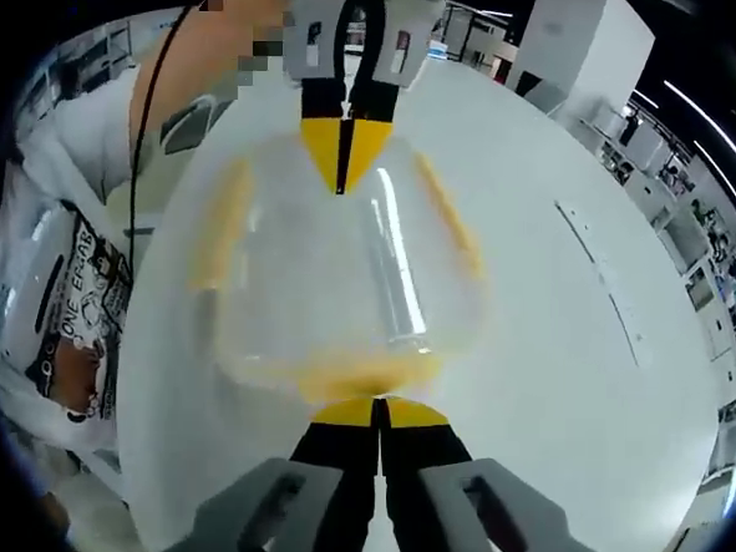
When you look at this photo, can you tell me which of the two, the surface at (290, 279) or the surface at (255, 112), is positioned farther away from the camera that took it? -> surface at (255, 112)
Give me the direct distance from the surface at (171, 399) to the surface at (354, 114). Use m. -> 0.224
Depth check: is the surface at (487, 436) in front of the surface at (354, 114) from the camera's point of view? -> No.
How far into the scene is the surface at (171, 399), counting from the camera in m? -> 0.137
